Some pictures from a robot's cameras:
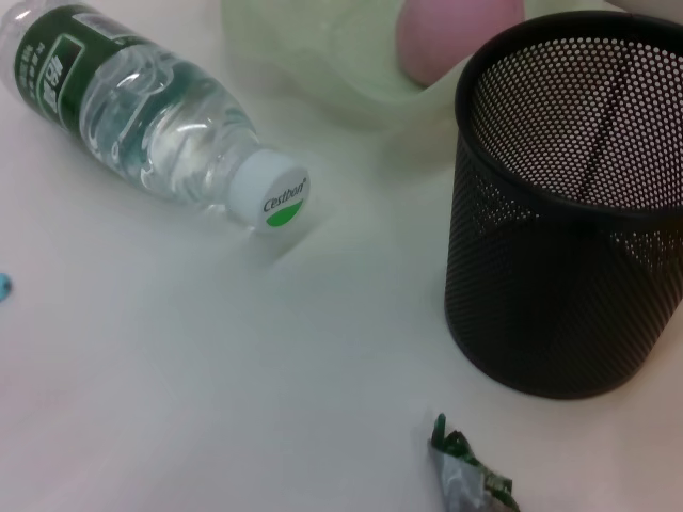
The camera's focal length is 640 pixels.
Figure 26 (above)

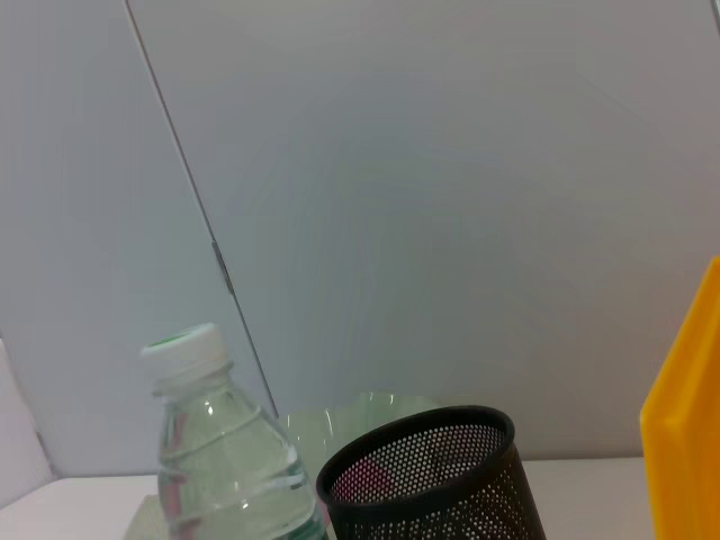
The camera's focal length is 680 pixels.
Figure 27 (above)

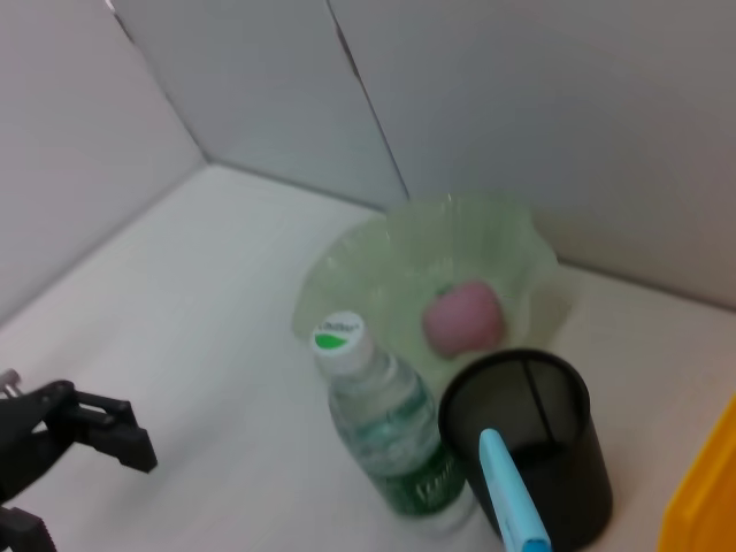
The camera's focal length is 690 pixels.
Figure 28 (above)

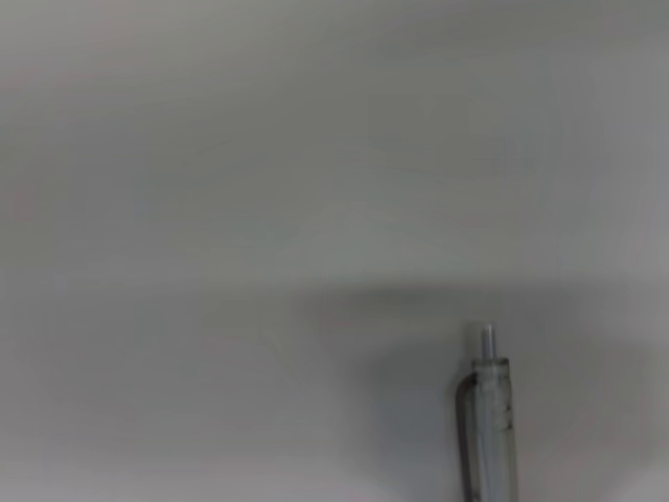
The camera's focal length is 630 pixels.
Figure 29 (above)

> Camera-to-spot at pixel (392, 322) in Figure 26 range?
255 mm
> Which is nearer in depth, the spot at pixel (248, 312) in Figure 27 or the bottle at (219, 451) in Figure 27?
the bottle at (219, 451) in Figure 27
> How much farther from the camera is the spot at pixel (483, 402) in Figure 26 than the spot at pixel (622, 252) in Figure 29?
39 mm
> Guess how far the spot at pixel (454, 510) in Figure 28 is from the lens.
442 mm
